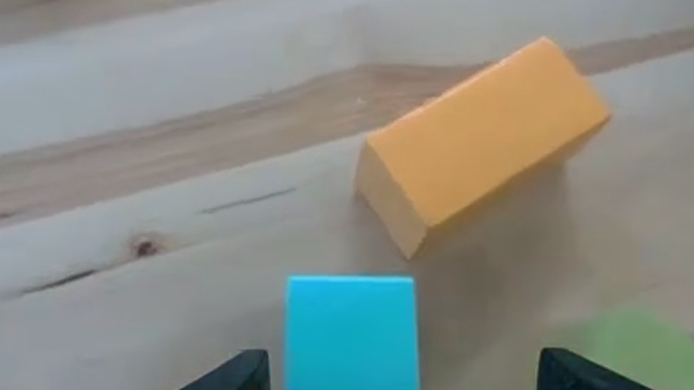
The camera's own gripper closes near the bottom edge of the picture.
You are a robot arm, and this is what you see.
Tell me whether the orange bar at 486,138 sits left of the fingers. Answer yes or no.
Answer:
No.
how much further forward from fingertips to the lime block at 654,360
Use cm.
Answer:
2.4 centimetres.
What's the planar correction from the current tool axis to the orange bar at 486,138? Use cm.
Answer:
2.2 centimetres right; 3.9 centimetres up.
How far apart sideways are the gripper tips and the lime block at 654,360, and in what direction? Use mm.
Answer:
60 millimetres right.
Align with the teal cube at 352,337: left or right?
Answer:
Left.
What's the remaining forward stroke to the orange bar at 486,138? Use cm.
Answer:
5.3 centimetres.
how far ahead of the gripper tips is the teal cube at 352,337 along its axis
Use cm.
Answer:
2.3 centimetres.
